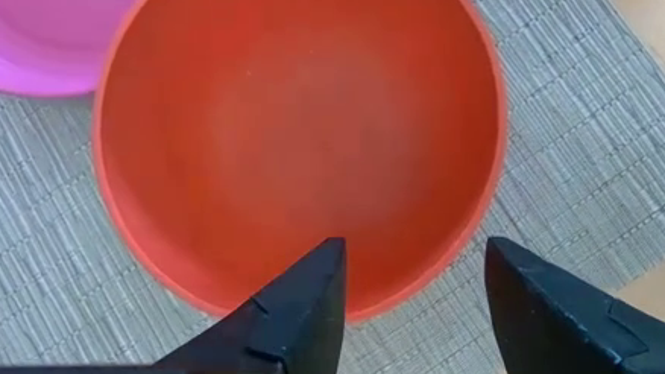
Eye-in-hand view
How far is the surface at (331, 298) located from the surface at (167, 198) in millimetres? Estimated: 141 millimetres.
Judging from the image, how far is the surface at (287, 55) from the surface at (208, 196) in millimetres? Somewhere around 76 millimetres.
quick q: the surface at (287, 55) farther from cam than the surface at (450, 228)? yes
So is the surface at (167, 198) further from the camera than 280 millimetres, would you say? no
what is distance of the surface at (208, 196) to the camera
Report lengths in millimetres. Looks like 225 millimetres.
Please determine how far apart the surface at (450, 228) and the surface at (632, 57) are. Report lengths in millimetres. Around 141 millimetres.
